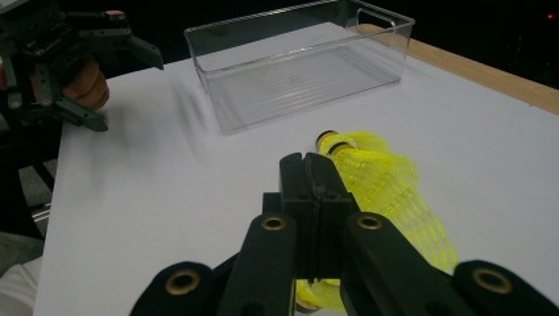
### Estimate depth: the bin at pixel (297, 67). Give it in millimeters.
Approximately 311 millimeters.

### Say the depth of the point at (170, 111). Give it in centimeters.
Approximately 38.2 centimeters.

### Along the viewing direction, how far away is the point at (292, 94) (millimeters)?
Approximately 333 millimeters.

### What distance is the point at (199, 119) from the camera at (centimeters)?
Approximately 36.2 centimeters.

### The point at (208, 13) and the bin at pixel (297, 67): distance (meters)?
Approximately 0.439 meters.

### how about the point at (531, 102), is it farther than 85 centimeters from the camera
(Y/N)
N.

